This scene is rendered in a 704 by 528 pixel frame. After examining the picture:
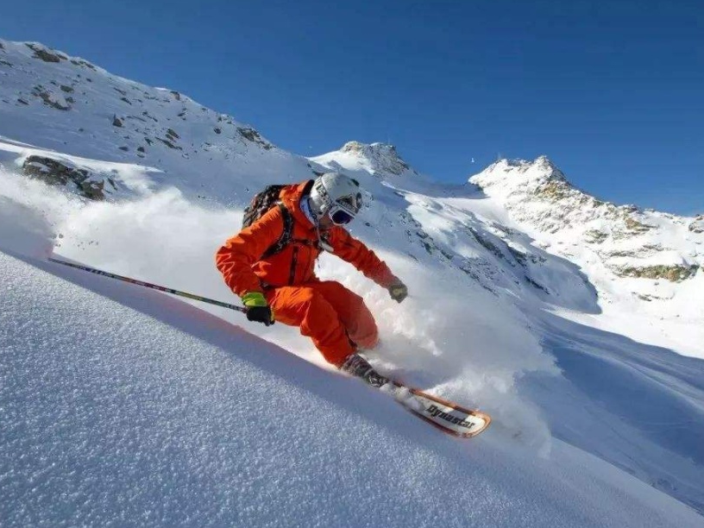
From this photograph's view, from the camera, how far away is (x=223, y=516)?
1.50 meters

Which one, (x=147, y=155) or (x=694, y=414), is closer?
(x=694, y=414)

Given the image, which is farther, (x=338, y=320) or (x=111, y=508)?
(x=338, y=320)

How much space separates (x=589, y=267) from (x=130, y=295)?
81542 millimetres

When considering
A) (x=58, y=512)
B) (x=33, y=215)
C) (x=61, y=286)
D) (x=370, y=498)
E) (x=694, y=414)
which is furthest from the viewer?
(x=694, y=414)

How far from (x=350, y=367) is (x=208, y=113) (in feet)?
139

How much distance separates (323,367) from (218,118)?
41.6m

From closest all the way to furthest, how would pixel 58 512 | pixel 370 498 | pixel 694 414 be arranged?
pixel 58 512 → pixel 370 498 → pixel 694 414

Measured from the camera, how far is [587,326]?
115 feet

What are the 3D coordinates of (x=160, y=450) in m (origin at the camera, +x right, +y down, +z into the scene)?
(-0.73, 0.72, 1.69)

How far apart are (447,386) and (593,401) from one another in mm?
6418

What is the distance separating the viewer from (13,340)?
80.8 inches

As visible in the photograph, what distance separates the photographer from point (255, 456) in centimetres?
187

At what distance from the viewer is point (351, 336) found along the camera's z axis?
15.4ft

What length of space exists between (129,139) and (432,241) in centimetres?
3221

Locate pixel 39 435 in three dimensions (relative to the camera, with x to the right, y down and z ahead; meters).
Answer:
(-1.06, 0.58, 1.50)

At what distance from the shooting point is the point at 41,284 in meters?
2.98

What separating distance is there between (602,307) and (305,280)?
62.0 m

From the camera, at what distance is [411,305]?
17.6 feet

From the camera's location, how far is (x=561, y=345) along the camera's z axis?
12734 millimetres

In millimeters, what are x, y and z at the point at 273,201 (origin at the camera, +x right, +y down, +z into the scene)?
(-907, -730, 5066)

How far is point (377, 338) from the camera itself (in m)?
4.88
